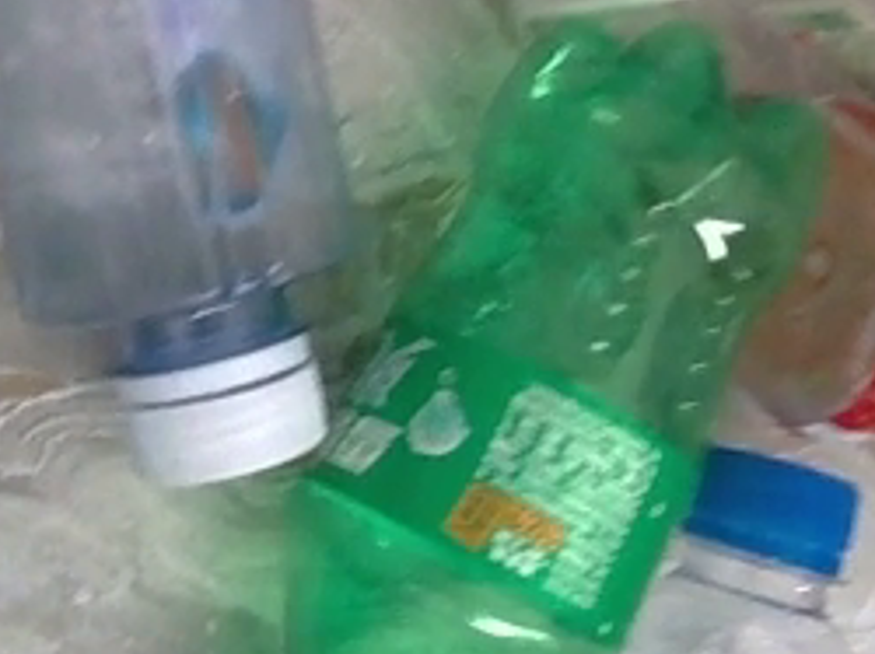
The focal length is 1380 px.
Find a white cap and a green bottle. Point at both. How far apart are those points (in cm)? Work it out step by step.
White cap: pixel (246, 414), depth ≈ 21.0 cm
Green bottle: pixel (495, 498), depth ≈ 20.9 cm
Gap in the image plane ≈ 4.0 cm
Depth gap = 21.0 - 20.9 = 0.1 cm
Total distance = √(gap in the image plane² + depth gap²) = √(4.0² + 0.1²) = 4.0 cm
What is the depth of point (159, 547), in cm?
24.5
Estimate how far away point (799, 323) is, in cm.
25.3
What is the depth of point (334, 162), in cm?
21.9
